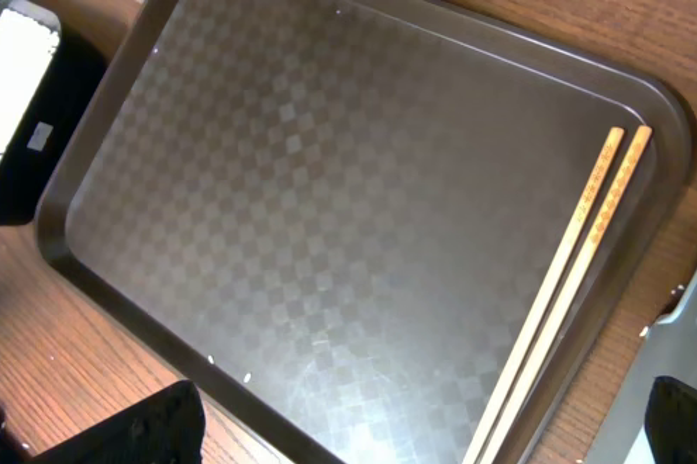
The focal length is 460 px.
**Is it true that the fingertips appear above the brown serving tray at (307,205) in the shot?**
no

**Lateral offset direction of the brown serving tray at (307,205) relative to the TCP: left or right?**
left

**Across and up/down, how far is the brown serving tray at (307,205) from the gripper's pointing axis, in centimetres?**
left: 7.4 cm; down: 3.0 cm

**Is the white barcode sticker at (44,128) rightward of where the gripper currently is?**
no

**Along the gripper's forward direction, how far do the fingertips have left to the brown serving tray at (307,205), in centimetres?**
22.5 cm

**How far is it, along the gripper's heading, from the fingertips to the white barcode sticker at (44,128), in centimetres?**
29.4 cm

